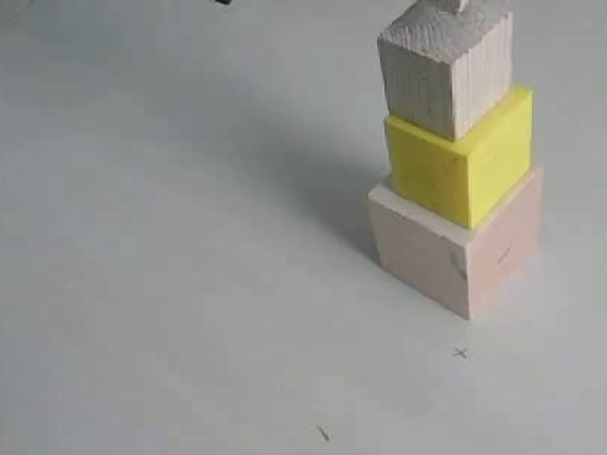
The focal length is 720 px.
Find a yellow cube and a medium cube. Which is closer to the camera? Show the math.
Yellow cube: at (461, 161), depth ~ 39.3 cm
Medium cube: at (447, 69), depth ~ 35.5 cm
Comparison: 35.5 < 39.3
Answer: medium cube
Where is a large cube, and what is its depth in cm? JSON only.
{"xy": [458, 243], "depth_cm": 43.8}
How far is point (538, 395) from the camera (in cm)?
46.1
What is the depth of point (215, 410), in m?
0.502
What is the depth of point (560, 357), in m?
0.473
